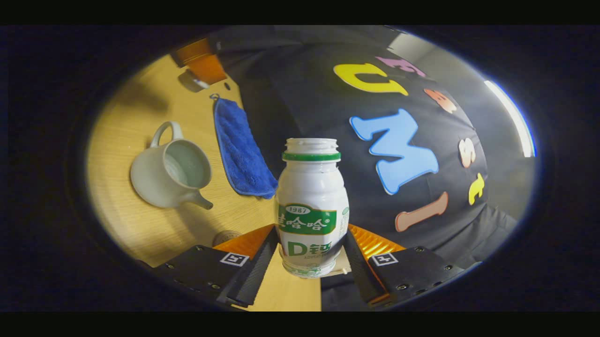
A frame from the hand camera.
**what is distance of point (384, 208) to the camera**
Point (384, 208) has a depth from the camera of 464 millimetres.

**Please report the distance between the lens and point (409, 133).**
The z-distance from the camera to point (409, 133) is 448 millimetres.

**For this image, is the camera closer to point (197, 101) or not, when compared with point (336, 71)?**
Yes

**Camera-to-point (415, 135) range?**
Point (415, 135) appears at a camera distance of 444 millimetres.

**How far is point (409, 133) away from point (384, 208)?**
Straight-line distance, point (409, 133) to point (384, 208): 342 millimetres.

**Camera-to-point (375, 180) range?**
The camera is separated from point (375, 180) by 472 millimetres.

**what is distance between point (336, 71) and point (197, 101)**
The distance separating point (336, 71) and point (197, 101) is roughly 595 millimetres.

